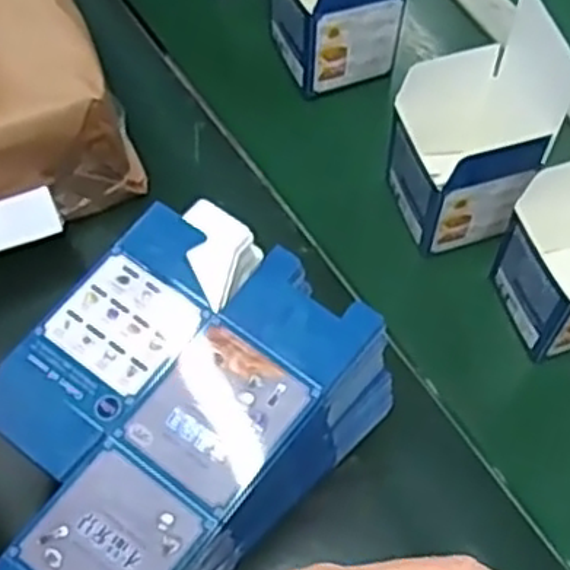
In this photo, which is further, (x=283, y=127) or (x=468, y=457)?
(x=283, y=127)

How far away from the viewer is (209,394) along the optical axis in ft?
1.59

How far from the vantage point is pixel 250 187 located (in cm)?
69.4

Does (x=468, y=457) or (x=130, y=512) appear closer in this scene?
(x=130, y=512)

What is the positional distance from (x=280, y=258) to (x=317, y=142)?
0.23m

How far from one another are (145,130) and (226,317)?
10.01 inches

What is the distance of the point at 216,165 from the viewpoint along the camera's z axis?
703 millimetres

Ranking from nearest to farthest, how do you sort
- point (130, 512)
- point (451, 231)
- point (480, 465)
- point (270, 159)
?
point (130, 512)
point (480, 465)
point (451, 231)
point (270, 159)

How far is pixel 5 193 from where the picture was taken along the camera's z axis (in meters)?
0.63

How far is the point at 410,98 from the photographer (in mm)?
621

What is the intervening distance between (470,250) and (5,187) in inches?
13.37

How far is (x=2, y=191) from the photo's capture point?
2.056ft

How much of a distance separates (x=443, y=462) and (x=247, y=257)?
7.88 inches

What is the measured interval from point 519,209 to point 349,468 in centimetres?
21.2

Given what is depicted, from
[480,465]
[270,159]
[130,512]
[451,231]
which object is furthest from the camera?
[270,159]

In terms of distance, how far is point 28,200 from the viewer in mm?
625

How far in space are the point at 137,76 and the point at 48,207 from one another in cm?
16.7

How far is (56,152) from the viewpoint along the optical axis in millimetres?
615

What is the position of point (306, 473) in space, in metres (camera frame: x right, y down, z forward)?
(0.014, 0.121, 0.548)

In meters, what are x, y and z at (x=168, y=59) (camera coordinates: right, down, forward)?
(-0.096, -0.188, 0.753)

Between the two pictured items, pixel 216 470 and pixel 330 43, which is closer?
pixel 216 470

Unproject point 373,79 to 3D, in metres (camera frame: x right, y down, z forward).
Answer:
(0.075, -0.171, 0.736)

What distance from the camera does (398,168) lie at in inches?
26.17
